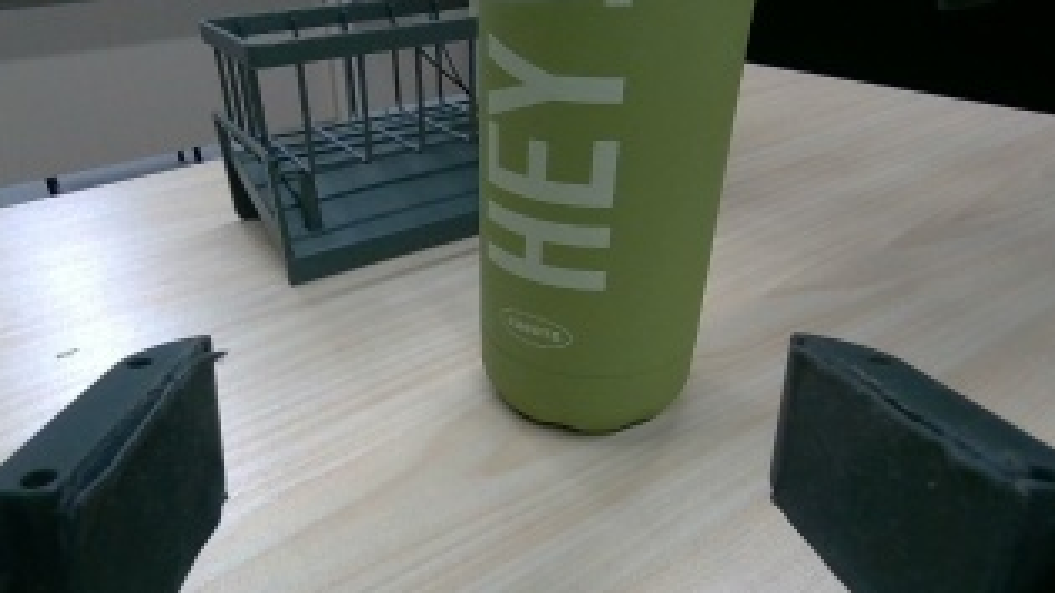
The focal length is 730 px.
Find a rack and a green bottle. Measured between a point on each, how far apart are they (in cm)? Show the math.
Rack: at (349, 172), depth ≈ 37.8 cm
Green bottle: at (611, 1), depth ≈ 16.2 cm
Difference in the image plane ≈ 8.6 cm
Depth difference = 37.8 - 16.2 = 21.6 cm
Straight-line distance = sqrt(difference in the image plane^2 + depth difference^2) = sqrt(8.6^2 + 21.6^2) = 23.2 cm
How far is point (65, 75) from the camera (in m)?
1.407
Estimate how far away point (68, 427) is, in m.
0.075
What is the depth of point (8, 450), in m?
0.239
